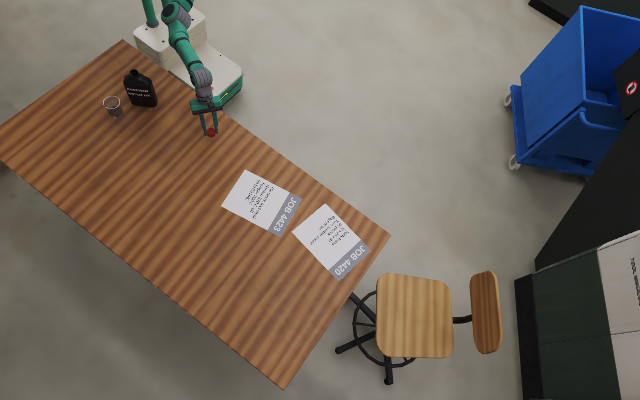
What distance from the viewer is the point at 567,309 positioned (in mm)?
2318

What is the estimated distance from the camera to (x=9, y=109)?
9.104 ft

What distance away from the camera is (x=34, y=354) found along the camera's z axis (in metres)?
2.240

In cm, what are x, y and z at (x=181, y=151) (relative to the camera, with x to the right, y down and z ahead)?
(-63.1, -22.1, 191.5)

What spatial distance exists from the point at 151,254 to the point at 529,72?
2885 millimetres

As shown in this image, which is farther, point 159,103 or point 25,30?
point 25,30

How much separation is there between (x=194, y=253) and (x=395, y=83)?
2.311m

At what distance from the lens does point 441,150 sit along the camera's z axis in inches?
125.83

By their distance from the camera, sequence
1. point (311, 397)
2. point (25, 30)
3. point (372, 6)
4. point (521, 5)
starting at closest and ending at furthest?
point (311, 397), point (25, 30), point (372, 6), point (521, 5)

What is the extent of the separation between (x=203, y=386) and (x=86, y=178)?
127.8 cm

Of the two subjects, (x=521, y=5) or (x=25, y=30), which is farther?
(x=521, y=5)

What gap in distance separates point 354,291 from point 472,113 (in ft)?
5.867

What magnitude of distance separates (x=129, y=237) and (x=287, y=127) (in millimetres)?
1596

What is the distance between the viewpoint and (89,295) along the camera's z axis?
7.871 feet

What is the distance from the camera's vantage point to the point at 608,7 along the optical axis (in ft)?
11.881

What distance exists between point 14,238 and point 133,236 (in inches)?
49.45

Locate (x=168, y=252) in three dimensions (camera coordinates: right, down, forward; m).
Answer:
(-0.622, 0.215, 1.725)

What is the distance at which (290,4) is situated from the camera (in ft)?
11.662

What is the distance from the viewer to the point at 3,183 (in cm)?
257.5

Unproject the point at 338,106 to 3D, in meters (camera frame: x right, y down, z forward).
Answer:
(0.141, -0.714, 3.208)

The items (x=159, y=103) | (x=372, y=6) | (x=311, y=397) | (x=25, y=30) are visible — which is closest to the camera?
(x=159, y=103)

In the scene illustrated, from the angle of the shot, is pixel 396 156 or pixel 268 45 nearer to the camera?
pixel 396 156

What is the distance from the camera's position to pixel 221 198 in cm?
185.5
